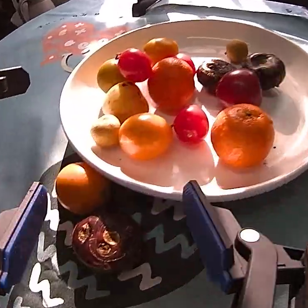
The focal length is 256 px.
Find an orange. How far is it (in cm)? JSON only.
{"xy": [81, 187], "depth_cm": 16.0}
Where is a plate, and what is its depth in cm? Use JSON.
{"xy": [307, 115], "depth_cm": 17.6}
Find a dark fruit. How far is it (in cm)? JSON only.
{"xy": [105, 242], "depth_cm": 13.8}
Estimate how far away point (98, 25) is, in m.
0.421
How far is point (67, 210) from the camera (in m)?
0.183
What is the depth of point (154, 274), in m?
0.135
